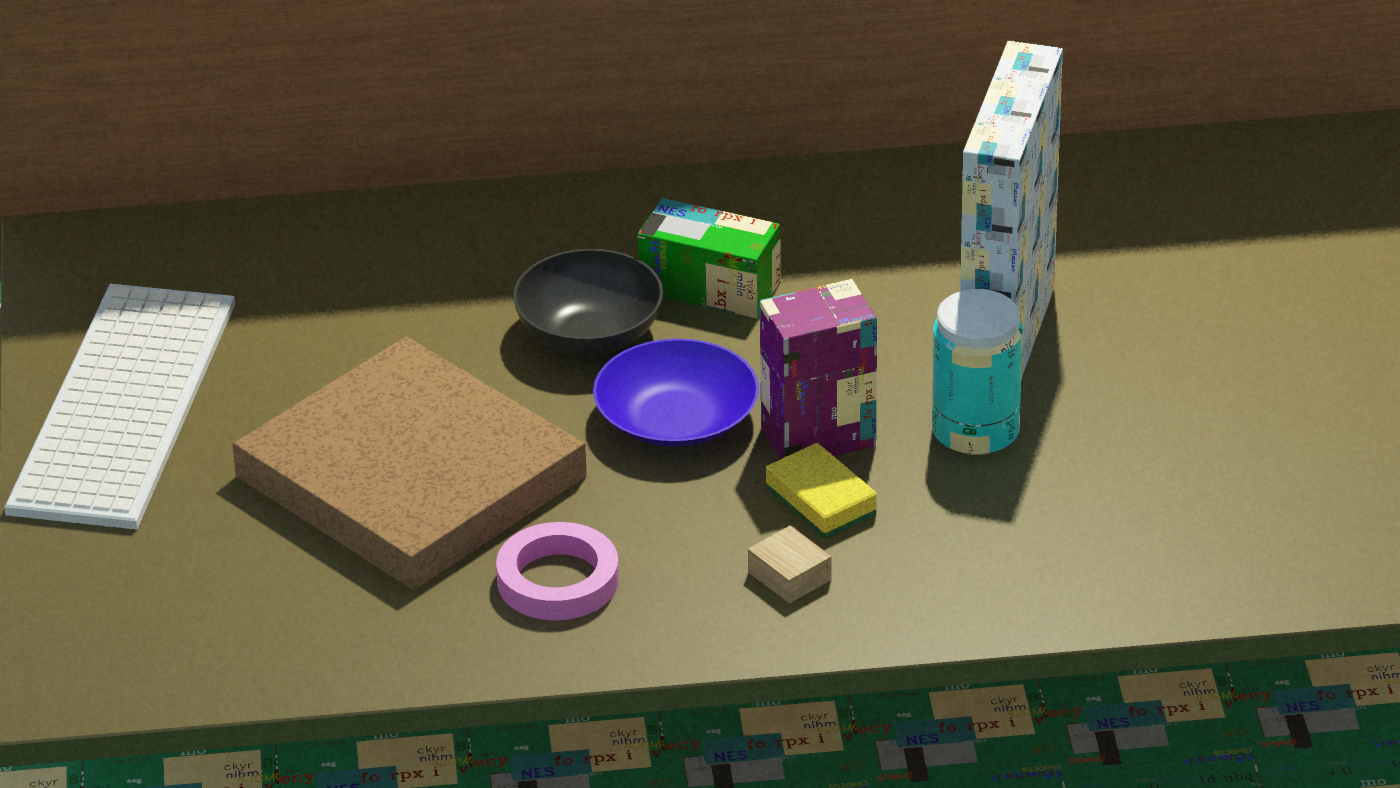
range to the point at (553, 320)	475 cm
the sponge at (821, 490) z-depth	450 cm
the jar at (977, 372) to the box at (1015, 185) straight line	18 cm
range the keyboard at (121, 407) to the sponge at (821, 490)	70 cm
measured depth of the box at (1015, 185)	448 cm
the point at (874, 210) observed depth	490 cm
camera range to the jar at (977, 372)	451 cm
